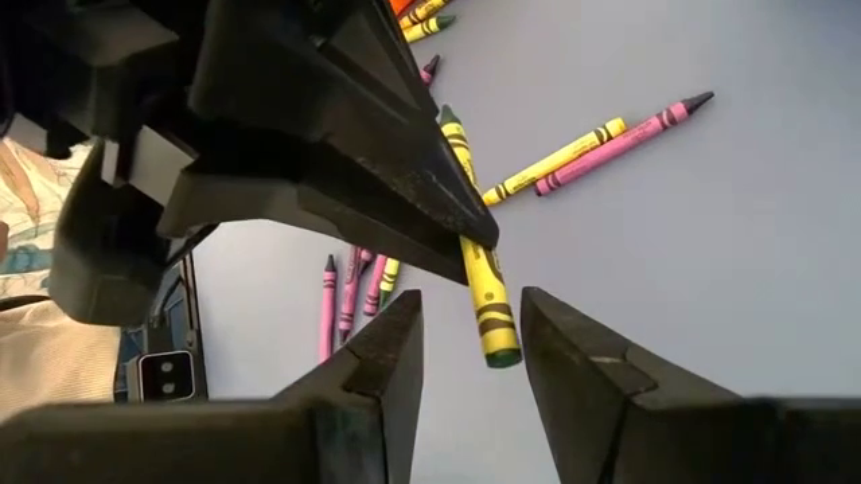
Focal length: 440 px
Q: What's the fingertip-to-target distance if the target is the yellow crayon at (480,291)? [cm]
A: About 0.8 centimetres
